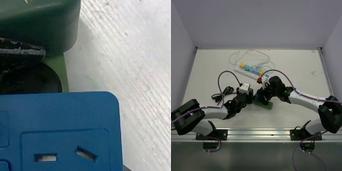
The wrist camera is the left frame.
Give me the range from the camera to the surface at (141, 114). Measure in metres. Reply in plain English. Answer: From the lens, the surface at (141, 114) is about 0.217 metres away.
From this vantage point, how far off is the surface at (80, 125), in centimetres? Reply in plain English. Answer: The surface at (80, 125) has a depth from the camera of 11.4 centimetres.
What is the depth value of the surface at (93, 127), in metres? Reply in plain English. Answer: Along the camera's viewing axis, the surface at (93, 127) is 0.114 metres out.
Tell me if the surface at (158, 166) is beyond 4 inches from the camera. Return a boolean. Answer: true
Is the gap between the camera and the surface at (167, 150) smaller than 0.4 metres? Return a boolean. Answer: true
